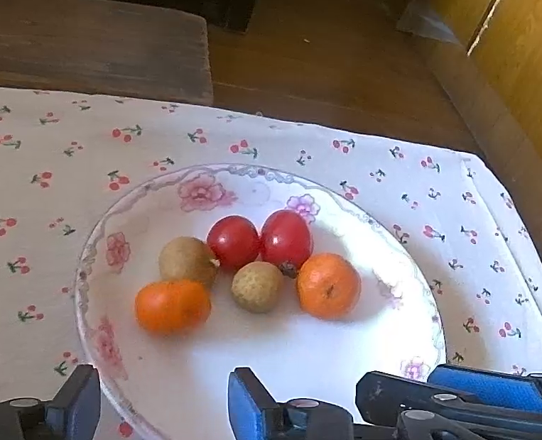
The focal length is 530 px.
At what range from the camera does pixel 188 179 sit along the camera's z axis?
291mm

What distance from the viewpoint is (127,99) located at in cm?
36.9

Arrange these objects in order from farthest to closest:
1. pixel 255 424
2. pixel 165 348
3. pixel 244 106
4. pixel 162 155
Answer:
pixel 244 106 → pixel 162 155 → pixel 165 348 → pixel 255 424

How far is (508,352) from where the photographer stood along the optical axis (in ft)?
1.04

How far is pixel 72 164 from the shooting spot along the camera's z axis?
1.041ft

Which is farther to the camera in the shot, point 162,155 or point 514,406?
point 162,155

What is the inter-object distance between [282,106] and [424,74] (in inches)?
18.85

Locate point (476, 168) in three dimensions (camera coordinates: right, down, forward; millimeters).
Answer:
(185, -47, 451)

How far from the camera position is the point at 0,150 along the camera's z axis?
30.4cm

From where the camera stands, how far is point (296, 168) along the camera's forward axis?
0.38 metres

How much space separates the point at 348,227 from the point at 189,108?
14.9 cm

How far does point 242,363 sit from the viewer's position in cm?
25.1

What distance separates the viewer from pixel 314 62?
103.7cm

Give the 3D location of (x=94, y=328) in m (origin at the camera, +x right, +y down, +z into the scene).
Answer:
(-0.074, 0.046, 0.211)

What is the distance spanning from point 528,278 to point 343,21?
100.4 cm

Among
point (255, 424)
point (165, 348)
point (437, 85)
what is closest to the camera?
point (255, 424)

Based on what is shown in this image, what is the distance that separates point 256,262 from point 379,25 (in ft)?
3.90

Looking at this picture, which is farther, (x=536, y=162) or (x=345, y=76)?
(x=345, y=76)

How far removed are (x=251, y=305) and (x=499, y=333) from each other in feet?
0.59

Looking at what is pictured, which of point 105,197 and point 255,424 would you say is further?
point 105,197

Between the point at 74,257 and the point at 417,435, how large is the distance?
0.22 metres

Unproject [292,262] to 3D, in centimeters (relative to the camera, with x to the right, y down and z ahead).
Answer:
(1.1, 2.2, 28.1)

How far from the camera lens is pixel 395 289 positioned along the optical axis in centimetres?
29.4
